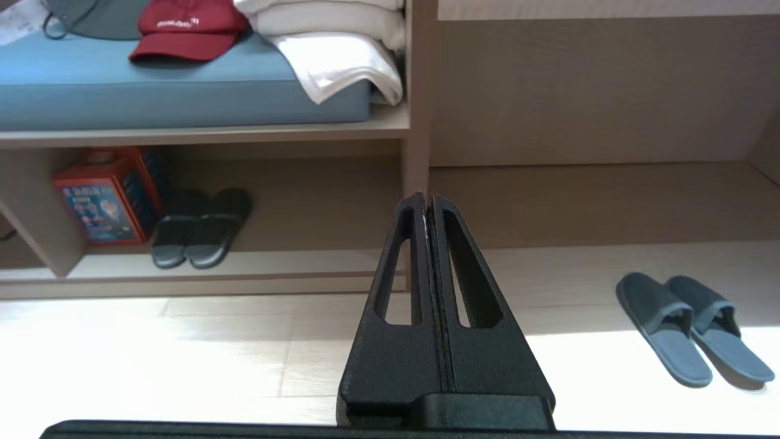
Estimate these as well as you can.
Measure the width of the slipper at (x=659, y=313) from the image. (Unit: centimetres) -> about 11.1cm
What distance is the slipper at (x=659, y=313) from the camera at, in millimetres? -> about 826mm
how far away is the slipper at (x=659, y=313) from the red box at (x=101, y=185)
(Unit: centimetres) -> about 123.6cm
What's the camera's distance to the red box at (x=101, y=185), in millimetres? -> about 866mm
